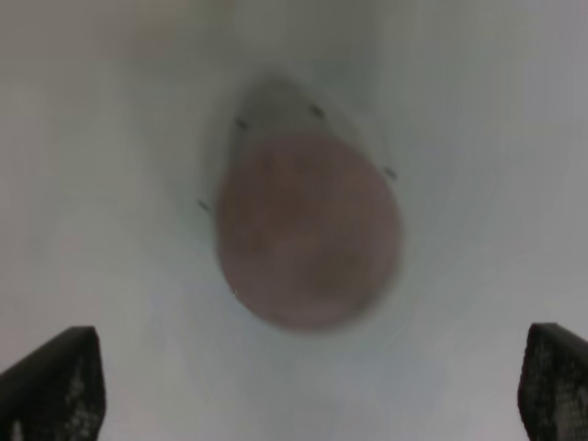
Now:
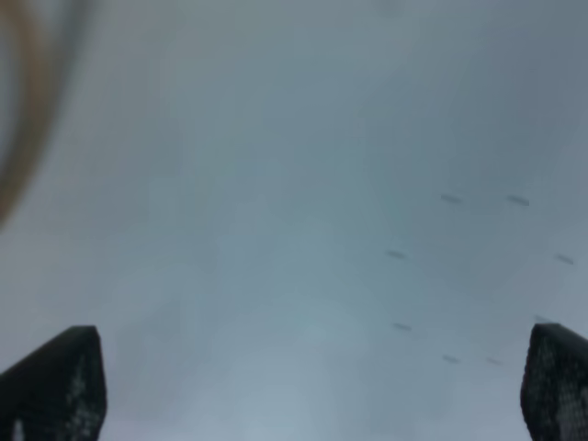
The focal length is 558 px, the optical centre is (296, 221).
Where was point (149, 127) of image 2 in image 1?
out of view
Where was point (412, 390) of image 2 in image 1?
[213, 352]
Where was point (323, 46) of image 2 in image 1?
out of view
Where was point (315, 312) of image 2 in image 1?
[78, 283]
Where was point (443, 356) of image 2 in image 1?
[239, 303]
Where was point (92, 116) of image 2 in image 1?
out of view
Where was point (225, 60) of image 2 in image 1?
out of view
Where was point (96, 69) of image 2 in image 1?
out of view
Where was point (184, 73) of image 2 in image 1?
out of view
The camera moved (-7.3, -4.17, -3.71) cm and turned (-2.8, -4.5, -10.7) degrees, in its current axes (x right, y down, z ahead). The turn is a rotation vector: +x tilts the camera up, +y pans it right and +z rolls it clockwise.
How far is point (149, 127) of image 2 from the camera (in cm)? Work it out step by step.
Same point in image 1: out of view, so can't triangulate
Depth ≈ 24.1 cm
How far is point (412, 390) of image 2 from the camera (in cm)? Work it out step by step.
Same point in image 1: (213, 352)
Lens distortion: small
With the camera's turn undone = (213, 352) rotated by (2.8, 4.5, 10.7) degrees = (238, 309)
Shift in x = 238 − 412 = -174 px
Pixels from centre = 238 − 296 = -58 px
Depth = (focal length × move right − pixels from centre × move ahead) / shift = (558 × (-7.3) − (-58) × (-3.71)) / (-174) = (-4073.4 − 215.18) / (-174) = -4288.58 / (-174) = 24.6 cm
